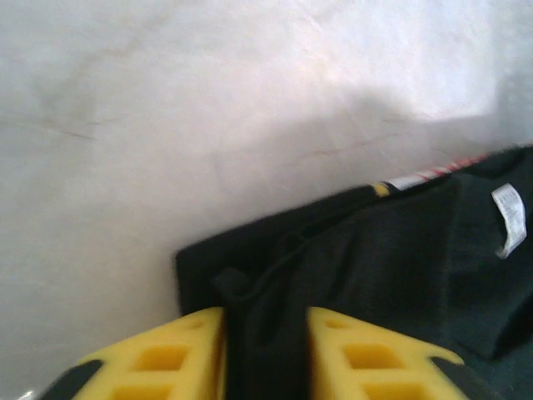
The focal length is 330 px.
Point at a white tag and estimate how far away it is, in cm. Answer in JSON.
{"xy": [505, 196], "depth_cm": 12.9}
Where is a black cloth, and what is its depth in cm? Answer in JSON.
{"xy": [404, 262], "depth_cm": 10.5}
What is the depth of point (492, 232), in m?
0.12
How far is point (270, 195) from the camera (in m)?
0.11
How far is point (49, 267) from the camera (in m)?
0.07
